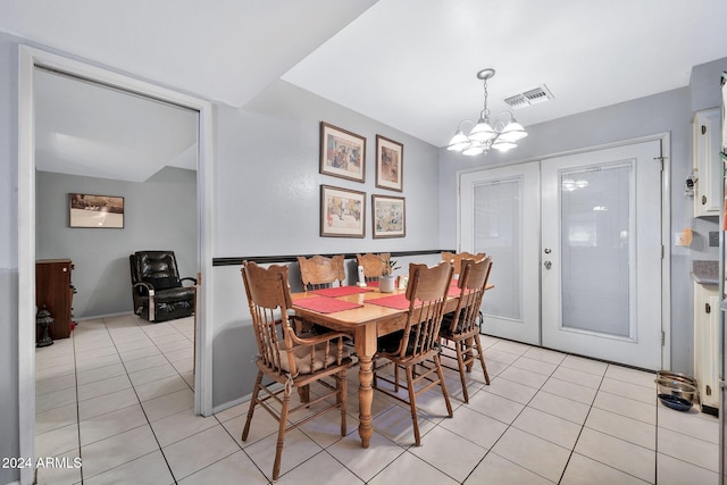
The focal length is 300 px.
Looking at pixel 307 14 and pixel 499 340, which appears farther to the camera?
pixel 499 340

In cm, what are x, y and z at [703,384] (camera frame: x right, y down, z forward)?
(243, 101, 212)

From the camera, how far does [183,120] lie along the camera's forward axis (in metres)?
2.92

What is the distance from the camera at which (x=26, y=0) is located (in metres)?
1.26

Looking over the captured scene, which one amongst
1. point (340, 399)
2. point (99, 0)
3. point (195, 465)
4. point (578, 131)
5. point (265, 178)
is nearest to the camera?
point (99, 0)

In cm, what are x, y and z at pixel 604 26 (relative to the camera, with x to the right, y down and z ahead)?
(153, -137, 188)

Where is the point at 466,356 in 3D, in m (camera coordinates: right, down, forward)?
(0.87, 0.97, 2.54)

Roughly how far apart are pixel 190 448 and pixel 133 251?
470cm

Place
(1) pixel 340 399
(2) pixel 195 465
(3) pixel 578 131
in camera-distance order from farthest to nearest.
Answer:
1. (3) pixel 578 131
2. (1) pixel 340 399
3. (2) pixel 195 465

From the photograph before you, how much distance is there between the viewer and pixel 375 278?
10.5ft

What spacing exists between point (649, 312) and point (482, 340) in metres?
1.60

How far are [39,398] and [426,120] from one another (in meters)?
4.27

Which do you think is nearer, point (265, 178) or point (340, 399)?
point (340, 399)

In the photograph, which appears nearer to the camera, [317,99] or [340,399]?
[340,399]

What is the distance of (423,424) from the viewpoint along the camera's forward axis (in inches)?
77.1

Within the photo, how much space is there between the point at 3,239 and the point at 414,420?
232 cm

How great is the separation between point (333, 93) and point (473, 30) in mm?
1308

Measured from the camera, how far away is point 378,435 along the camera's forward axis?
72.5 inches

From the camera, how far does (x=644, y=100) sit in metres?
2.78

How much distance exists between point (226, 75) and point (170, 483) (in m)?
2.27

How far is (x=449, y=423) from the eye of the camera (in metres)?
1.96

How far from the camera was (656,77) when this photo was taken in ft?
8.11

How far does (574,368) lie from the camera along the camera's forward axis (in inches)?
112
